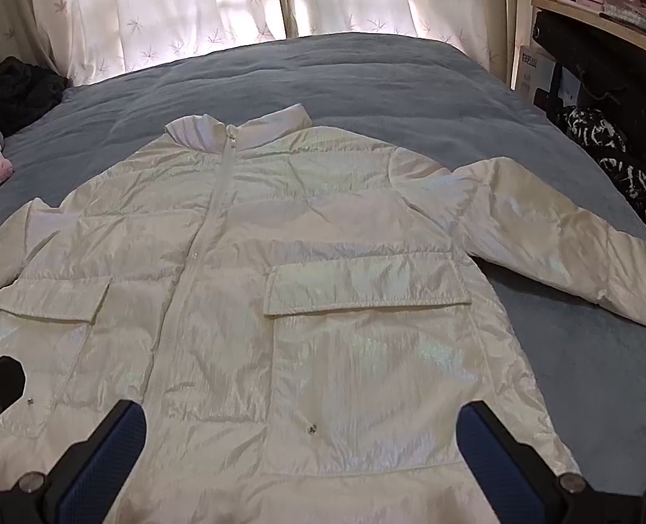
**From this vantage point, how far off is the large shiny white padded jacket at 251,291?**
About 33.0 centimetres

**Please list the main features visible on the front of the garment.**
Collar, front closure, flapped pockets, small metal snaps

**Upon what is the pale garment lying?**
On a bed with a grey cover

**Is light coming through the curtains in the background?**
Yes, it is.

